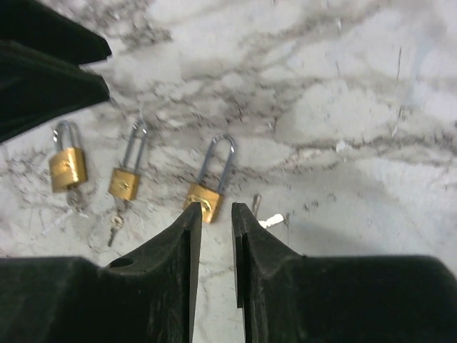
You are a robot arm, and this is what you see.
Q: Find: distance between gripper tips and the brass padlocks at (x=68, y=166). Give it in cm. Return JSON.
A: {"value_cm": 22.9}
